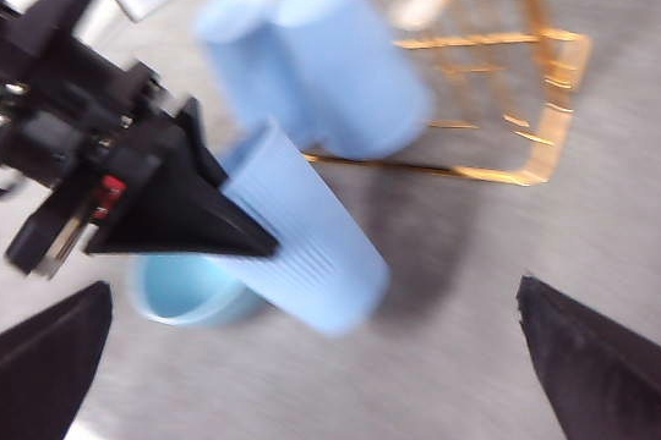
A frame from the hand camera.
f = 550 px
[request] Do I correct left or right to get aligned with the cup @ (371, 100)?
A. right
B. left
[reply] A. right
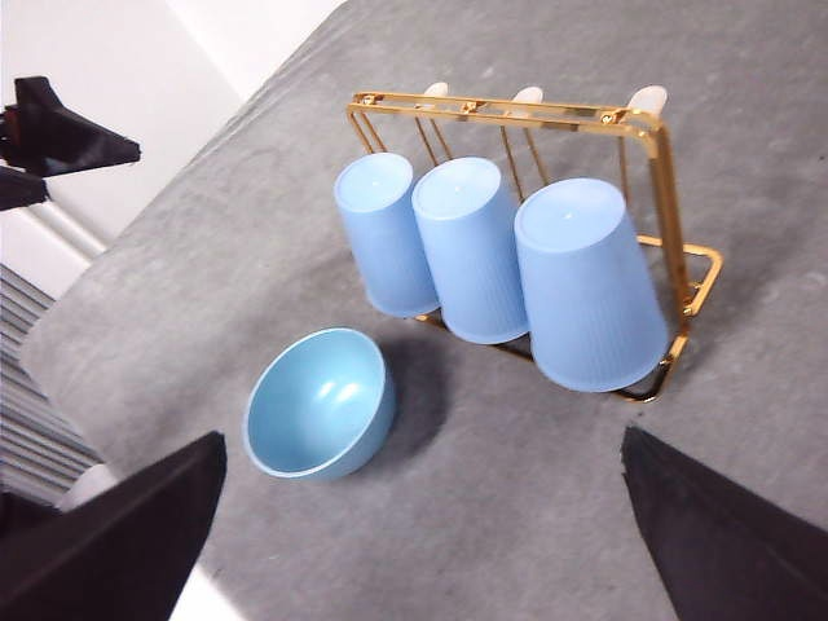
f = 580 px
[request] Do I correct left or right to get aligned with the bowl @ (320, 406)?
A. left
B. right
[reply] A. left
